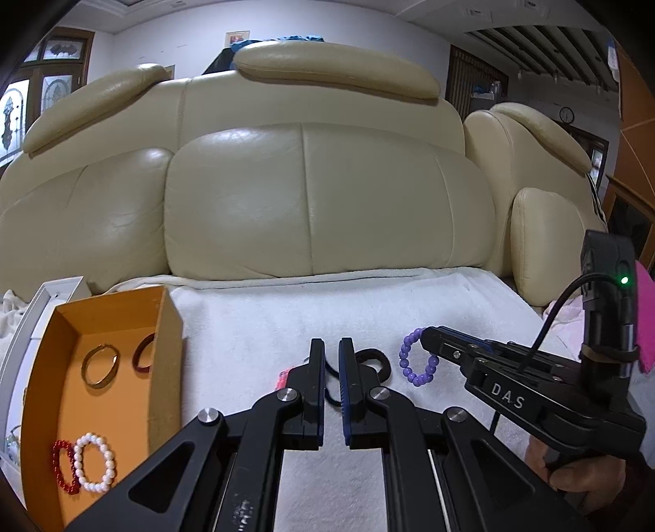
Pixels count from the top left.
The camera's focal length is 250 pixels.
Point (515, 249) appears at a camera distance of 0.487 m.
From where the picture was taken, point (439, 252) is about 0.432 m away.
The camera's distance to point (353, 179) comes out to 0.372 m.
